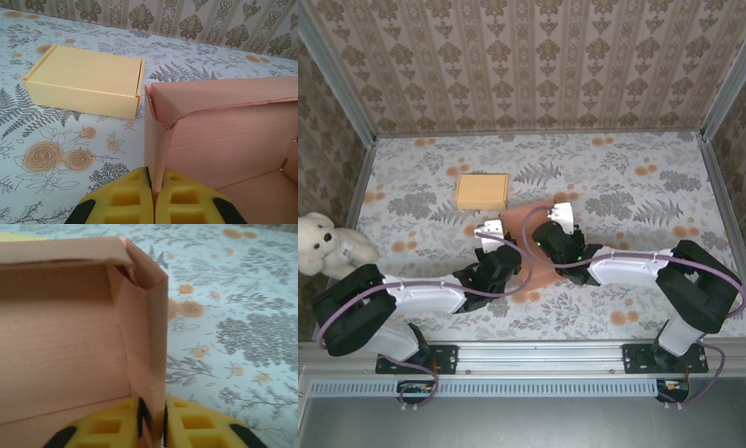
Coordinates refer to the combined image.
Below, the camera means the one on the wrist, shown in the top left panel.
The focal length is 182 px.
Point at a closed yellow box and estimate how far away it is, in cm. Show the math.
Pixel: (88, 79)
Edge pixels: (29, 71), (141, 90)
Apparent size = √((141 − 29)² + (90 − 71)²) = 114 px
True size ≈ 15.1 cm
Distance = focal length × true size / apparent size = 182 × 15.1 / 114 = 24.1 cm
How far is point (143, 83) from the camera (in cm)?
33.4
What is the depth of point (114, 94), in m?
0.238
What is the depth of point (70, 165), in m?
0.207
